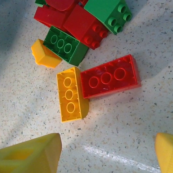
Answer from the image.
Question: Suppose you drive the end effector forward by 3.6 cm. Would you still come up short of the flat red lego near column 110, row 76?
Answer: Yes

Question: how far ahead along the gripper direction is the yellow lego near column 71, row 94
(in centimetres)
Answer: 8.5 cm along the approach axis.

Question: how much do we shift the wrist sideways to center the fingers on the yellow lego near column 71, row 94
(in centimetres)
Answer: Approximately 4.5 cm to the left.

